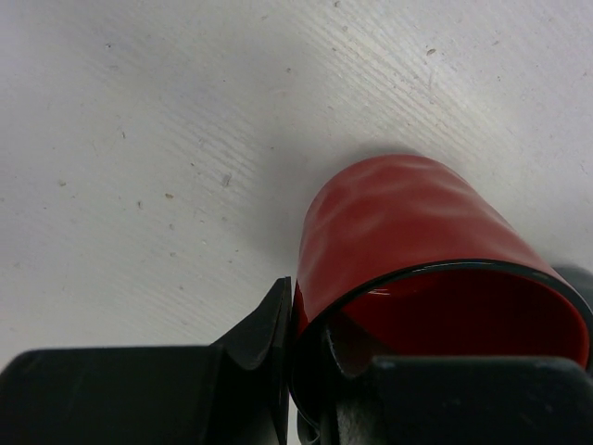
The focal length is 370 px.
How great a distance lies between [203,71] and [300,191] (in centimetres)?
6.7

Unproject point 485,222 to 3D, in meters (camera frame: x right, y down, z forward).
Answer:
(0.052, -0.002, 0.105)

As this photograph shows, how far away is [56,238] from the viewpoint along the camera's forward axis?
18.0cm

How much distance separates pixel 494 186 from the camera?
0.18 metres

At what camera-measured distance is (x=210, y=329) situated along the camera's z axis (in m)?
0.21

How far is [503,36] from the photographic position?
5.89 inches

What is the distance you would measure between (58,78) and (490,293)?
0.20m

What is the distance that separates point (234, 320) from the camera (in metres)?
0.20

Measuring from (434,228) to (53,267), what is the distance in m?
0.19

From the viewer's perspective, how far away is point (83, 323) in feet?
0.66

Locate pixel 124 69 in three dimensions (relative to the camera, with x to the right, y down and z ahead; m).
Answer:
(-0.074, -0.065, 0.149)

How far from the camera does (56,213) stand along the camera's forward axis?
17.4 cm

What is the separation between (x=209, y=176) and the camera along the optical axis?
17.0cm

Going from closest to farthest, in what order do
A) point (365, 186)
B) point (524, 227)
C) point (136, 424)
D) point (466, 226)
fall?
point (136, 424), point (466, 226), point (365, 186), point (524, 227)

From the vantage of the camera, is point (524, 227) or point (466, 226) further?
point (524, 227)

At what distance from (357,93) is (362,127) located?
0.01 metres

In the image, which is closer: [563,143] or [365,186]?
[365,186]

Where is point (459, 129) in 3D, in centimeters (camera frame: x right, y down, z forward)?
(7.1, -4.5, 16.5)

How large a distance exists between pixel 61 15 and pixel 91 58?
0.056 feet

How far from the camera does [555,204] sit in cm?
18.3

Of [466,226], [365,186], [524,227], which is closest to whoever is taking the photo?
[466,226]

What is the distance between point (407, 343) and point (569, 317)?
0.07 metres

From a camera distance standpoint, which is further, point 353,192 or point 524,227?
point 524,227
